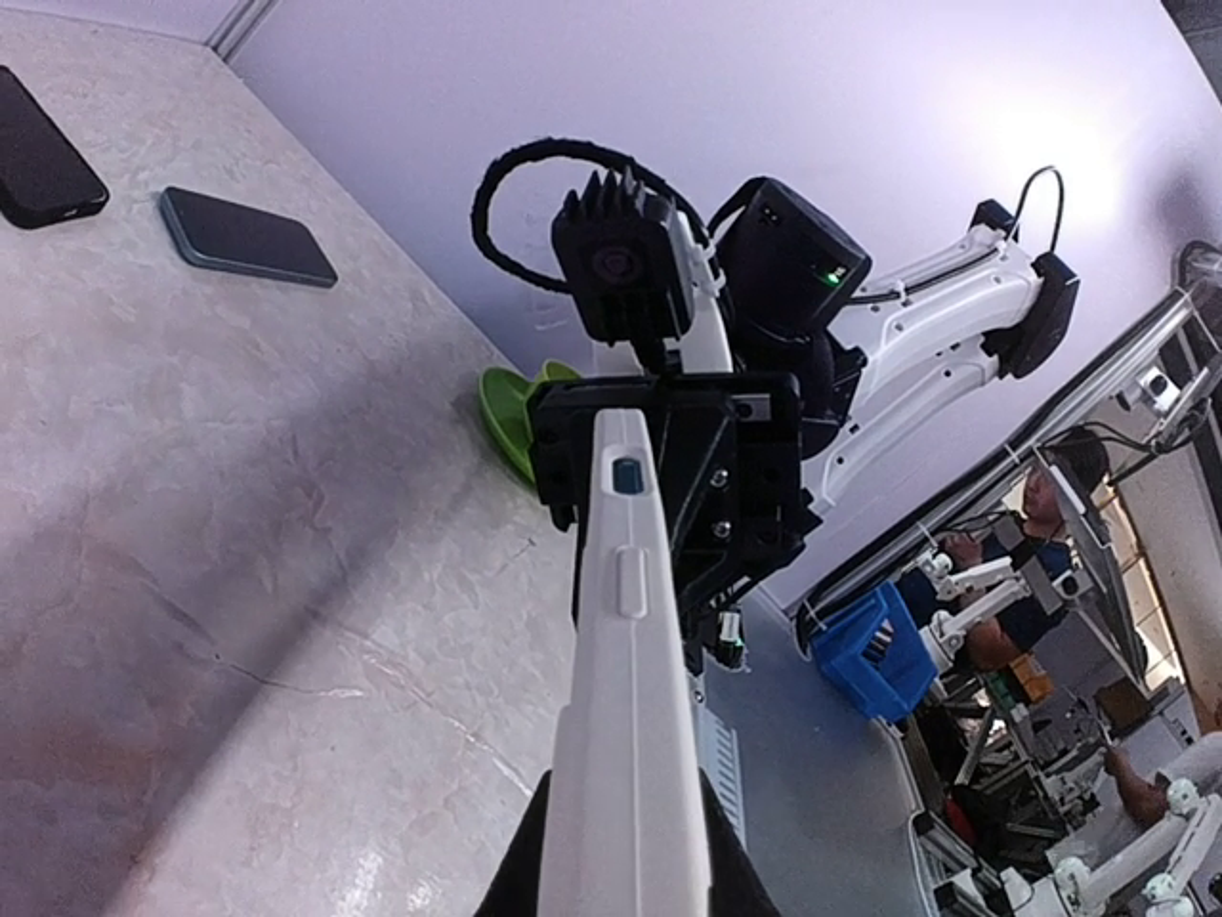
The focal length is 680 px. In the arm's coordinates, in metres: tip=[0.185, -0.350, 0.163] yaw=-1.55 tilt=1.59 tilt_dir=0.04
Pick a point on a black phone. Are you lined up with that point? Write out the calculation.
Black phone: at (218, 234)
Spot straight below the gripper: below the image
Gap right in the image ≈ -0.223 m
Gap up in the image ≈ 0.330 m
Image right, in the arm's axes = (cos(yaw), sin(yaw)) = (cos(-1.55), sin(-1.55)) = (0.021, -1.000)
Image up, in the arm's axes = (-sin(yaw), cos(yaw)) = (1.000, 0.021)
Move = gap right × image right + gap up × image up = -0.223 × (0.021, -1.000) + 0.330 × (1.000, 0.021) = (0.325, 0.230) m
New position = tip + move = (0.185, -0.350) + (0.325, 0.230) = (0.510, -0.120) m
Distance to move = √(0.325² + 0.230²) = 0.398 m
Lined up (within 0.02 m)? 0.398 ≥ 0.02, so no
